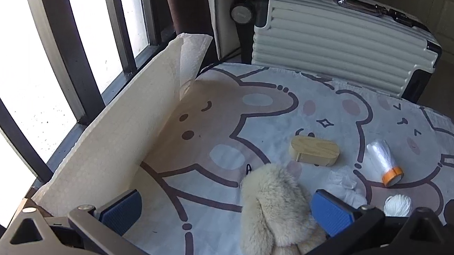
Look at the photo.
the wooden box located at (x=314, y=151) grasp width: 5.0 centimetres
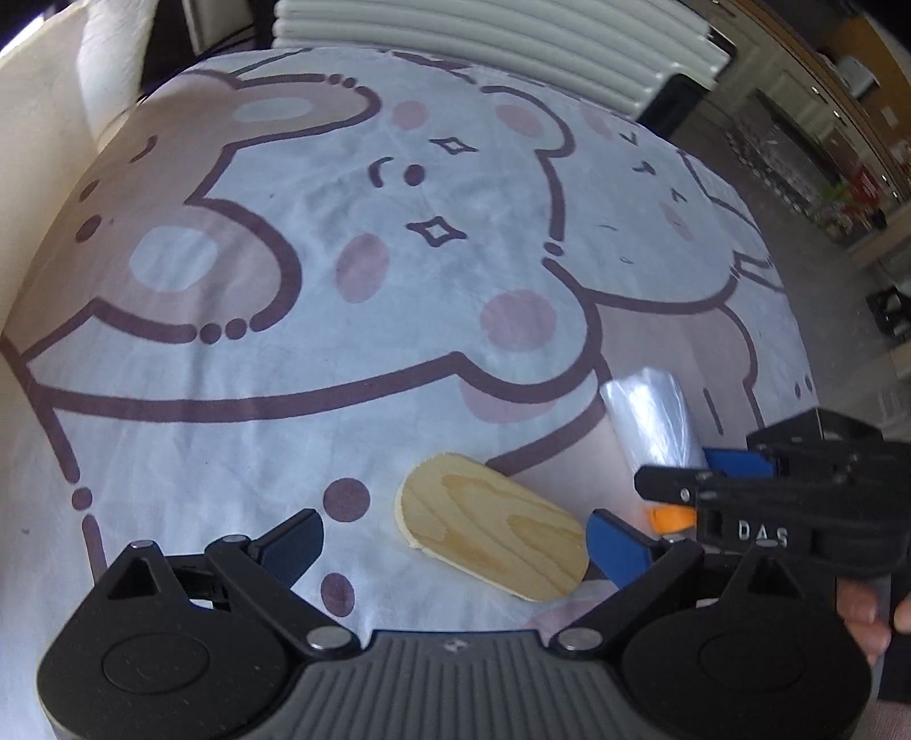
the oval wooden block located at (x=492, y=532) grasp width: 4.4 centimetres
